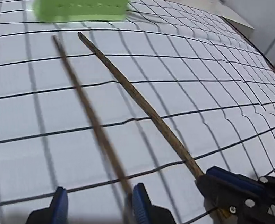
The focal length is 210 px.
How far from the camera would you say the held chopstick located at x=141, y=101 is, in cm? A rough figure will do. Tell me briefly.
The held chopstick located at x=141, y=101 sits 20cm from the camera.
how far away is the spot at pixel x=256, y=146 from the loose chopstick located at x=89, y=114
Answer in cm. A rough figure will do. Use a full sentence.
The distance of the loose chopstick located at x=89, y=114 from the spot at pixel x=256, y=146 is about 20cm.
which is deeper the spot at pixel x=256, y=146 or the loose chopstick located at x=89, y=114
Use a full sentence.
Given the spot at pixel x=256, y=146 and the loose chopstick located at x=89, y=114, the farther one from the lens is the spot at pixel x=256, y=146.
